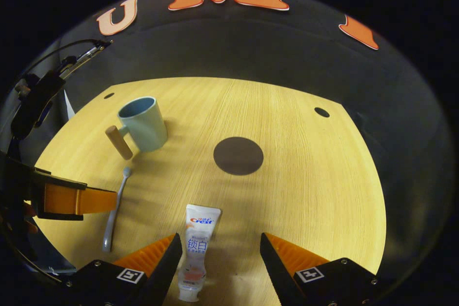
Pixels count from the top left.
### Please report the distance between the lens and the wooden handle located at (111, 131).
A) 18.7 cm
B) 30.3 cm
A) 18.7 cm

### Grasp planning: width of the dark round coaster located at (237, 153)?
A) 3.4 cm
B) 14.9 cm
C) 5.6 cm
D) 9.1 cm
D) 9.1 cm

### In this image, which is closer: the dark round coaster located at (237, 153) or the toothpaste?
A) the dark round coaster
B) the toothpaste
B) the toothpaste

### Tell me how far into the scene the toothbrush sits, measured from the camera.
A) 25.9 cm
B) 13.3 cm
A) 25.9 cm

